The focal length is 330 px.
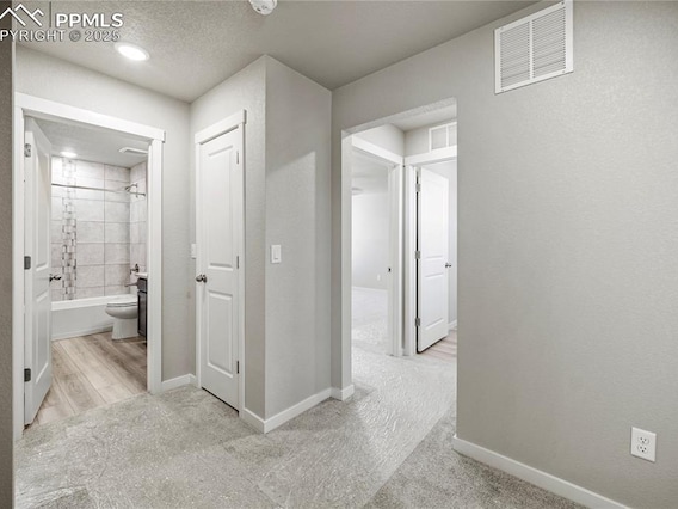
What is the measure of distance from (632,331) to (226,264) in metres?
2.52

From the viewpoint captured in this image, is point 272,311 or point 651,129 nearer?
point 651,129

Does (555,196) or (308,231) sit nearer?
(555,196)

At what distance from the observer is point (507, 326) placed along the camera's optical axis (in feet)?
5.81

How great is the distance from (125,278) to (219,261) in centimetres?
373

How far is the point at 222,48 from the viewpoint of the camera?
2149 mm

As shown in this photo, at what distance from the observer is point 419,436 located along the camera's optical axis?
2.13m

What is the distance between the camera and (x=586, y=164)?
4.99 ft

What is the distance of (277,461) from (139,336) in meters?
3.54

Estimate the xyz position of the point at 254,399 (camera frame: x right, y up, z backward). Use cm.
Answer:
(-58, -100, -231)

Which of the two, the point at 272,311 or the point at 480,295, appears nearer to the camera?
the point at 480,295

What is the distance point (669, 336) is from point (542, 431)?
745 mm

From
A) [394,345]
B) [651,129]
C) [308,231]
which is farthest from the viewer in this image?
[394,345]

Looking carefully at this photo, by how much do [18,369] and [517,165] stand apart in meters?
3.28

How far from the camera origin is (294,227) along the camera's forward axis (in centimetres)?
243

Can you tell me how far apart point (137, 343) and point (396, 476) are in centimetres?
376

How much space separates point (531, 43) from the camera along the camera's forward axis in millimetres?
1663

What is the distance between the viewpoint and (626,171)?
4.66 feet

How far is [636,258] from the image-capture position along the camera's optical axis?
4.59 ft

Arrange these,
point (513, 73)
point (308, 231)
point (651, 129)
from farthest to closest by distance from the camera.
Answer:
point (308, 231), point (513, 73), point (651, 129)

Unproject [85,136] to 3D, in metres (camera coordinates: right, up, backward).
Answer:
(-2.90, 1.35, -3.95)

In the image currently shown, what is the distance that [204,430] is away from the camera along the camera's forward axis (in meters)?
2.27

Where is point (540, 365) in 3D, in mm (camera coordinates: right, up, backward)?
(1051, -577, -1670)
